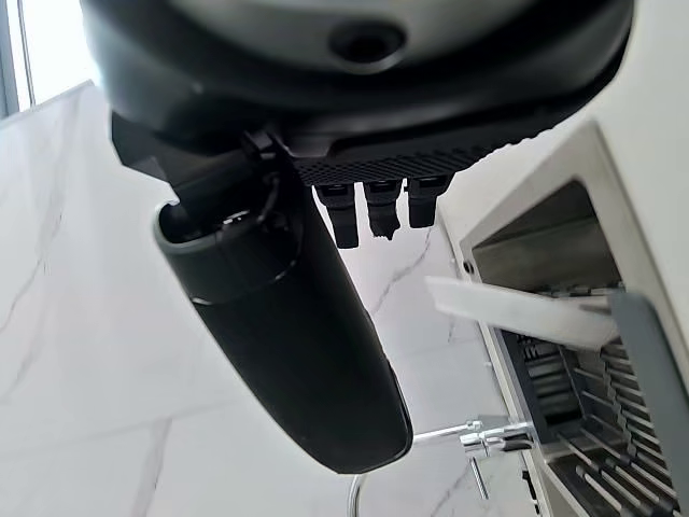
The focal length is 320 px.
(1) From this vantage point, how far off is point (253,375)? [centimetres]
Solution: It's about 7.3 cm away.
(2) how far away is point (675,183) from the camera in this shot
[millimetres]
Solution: 124 mm or so.
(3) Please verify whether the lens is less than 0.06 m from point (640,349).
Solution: no
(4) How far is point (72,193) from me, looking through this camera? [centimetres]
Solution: The camera is 76.5 cm from point (72,193).
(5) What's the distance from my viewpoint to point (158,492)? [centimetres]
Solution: Looks like 64.9 cm.
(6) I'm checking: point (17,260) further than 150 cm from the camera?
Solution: no
